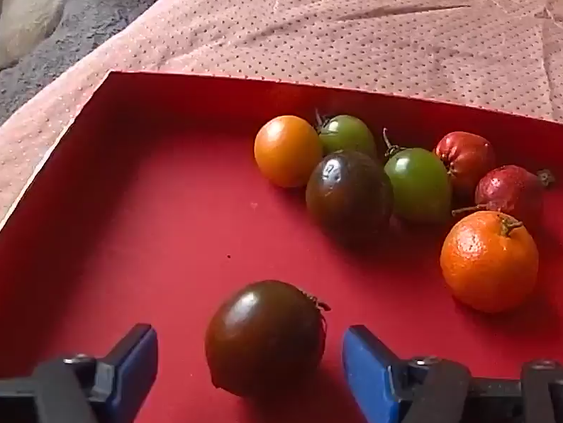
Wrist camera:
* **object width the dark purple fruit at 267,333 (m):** 0.038
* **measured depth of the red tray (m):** 0.232
